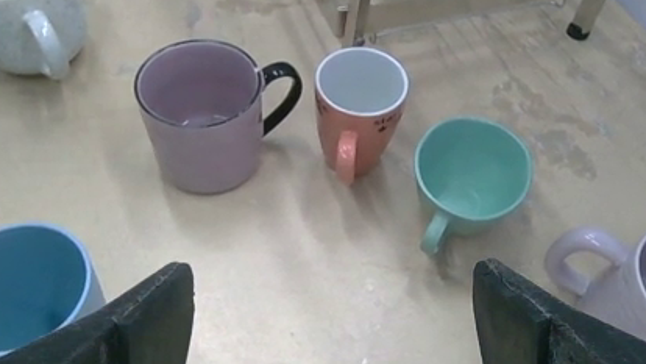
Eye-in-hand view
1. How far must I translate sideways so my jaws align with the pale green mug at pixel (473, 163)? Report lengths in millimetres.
Right 110 millimetres.
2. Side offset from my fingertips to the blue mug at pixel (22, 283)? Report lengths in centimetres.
Left 18.7 centimetres.
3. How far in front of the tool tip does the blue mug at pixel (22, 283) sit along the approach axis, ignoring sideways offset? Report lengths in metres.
0.112 metres.
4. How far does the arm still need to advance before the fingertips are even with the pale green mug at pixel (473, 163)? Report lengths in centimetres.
25.0 centimetres.
